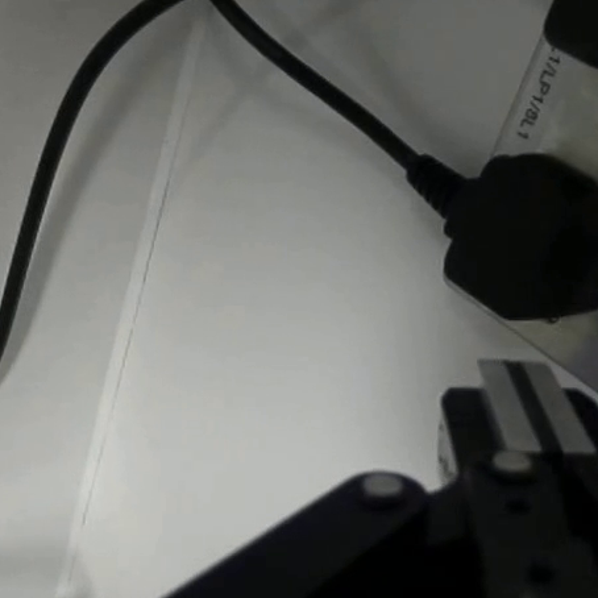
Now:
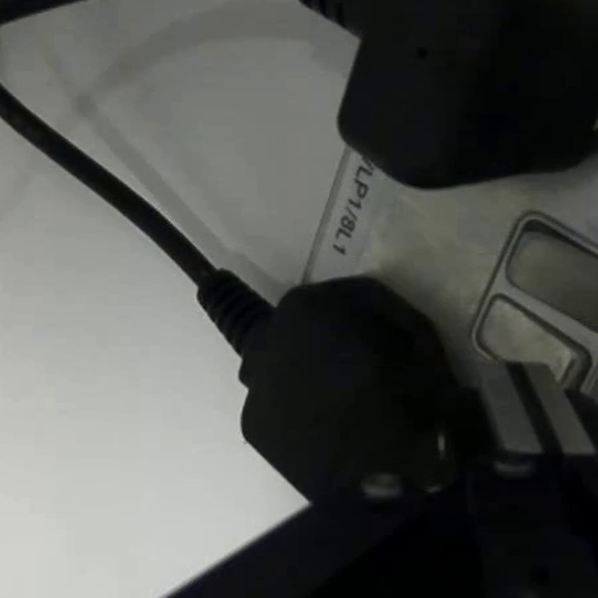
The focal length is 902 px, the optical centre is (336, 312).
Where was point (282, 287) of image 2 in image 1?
[476, 164]
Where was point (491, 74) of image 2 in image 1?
out of view
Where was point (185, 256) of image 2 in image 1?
[392, 145]
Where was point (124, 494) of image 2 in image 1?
[307, 358]
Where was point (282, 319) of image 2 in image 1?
[480, 186]
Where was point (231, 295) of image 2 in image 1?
[434, 172]
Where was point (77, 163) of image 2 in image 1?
[307, 78]
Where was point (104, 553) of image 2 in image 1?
[284, 412]
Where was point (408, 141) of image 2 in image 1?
out of view
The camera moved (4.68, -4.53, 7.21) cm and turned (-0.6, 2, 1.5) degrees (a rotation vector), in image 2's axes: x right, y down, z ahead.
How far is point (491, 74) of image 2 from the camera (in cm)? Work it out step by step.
Same point in image 1: out of view, so can't triangulate
Depth ≈ 15.5 cm
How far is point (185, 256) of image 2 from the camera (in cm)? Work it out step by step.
Same point in image 1: (392, 145)
Lens distortion: small
Without the rotation = (392, 145) rotated by (0.6, -2, -1.5) degrees = (356, 134)
Parallax in x = 356 - 185 = 171 px
Pixels from centre = 356 - 336 = 20 px
Depth = (focal length * move right - pixels from centre * move ahead) / parallax = (902 * 4.68 - 20 * 7.21) / 171 = (4221.36 - 144.2) / 171 = 4077.16 / 171 = 23.8 cm
